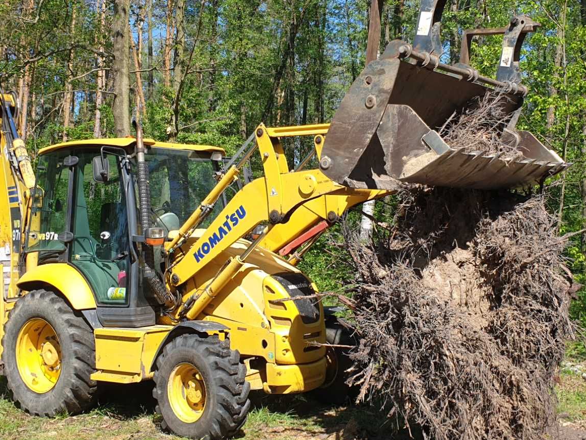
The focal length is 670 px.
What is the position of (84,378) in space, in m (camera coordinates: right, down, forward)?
(-1.84, 1.40, 5.88)

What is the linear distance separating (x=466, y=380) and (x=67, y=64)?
52.1 ft

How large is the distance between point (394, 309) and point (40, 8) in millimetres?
13029

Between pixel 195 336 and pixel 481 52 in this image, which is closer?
pixel 195 336

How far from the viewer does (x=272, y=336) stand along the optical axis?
5.29 meters

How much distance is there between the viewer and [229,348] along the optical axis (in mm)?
5312

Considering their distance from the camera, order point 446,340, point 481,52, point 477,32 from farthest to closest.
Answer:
point 481,52, point 477,32, point 446,340

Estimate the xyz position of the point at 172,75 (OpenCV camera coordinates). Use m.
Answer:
(-3.45, -4.11, 19.16)

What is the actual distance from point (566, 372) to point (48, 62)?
560 inches

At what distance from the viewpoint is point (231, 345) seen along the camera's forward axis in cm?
557

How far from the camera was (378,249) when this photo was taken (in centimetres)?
487

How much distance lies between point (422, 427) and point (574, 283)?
1534 mm

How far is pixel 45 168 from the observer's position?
6.63 metres

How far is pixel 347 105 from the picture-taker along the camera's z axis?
14.2 ft

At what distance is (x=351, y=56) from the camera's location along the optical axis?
80.5 feet

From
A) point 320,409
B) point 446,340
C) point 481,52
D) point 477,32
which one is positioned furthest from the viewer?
point 481,52

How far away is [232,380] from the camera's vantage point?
5.02 metres

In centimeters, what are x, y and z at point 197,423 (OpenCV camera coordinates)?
(-75, 159, 519)

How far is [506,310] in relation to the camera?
4.49 metres

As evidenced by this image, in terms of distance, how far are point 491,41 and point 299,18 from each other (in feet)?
38.0

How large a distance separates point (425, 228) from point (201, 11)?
11144 mm

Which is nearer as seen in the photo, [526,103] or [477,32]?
[477,32]

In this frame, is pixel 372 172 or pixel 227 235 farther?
pixel 227 235
